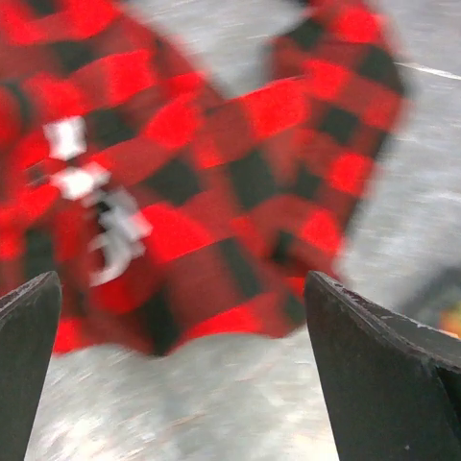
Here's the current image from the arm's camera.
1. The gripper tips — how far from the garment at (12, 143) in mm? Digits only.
132
